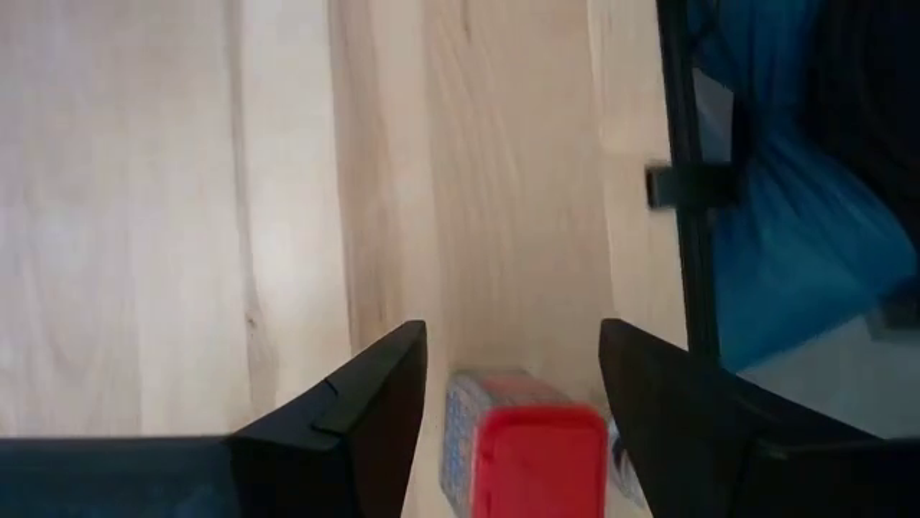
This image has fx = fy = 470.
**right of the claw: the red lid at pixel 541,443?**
Yes

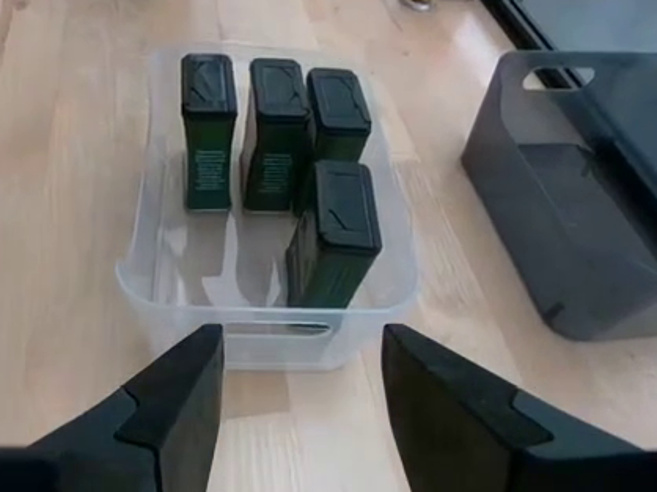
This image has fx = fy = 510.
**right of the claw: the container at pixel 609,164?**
Yes

